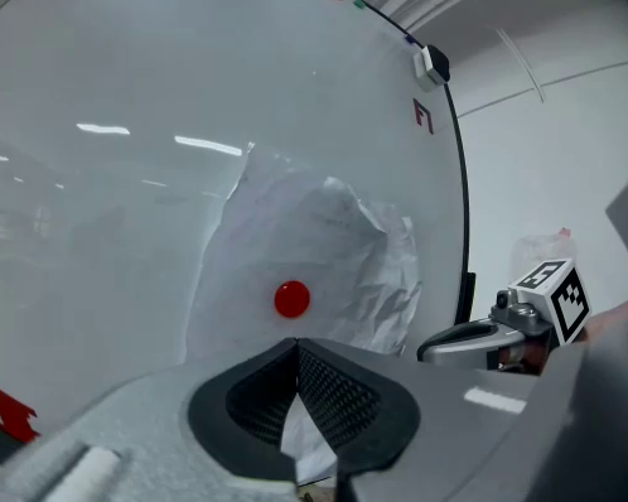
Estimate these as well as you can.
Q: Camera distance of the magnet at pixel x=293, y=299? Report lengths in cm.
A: About 15.3 cm
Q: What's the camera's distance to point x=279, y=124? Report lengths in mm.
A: About 152 mm
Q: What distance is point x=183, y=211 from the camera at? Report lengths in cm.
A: About 11.8 cm
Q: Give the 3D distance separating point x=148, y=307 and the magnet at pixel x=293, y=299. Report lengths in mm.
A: About 112 mm
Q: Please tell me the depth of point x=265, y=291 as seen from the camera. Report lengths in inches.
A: About 5.6 in
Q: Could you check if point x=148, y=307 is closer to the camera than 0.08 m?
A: Nope
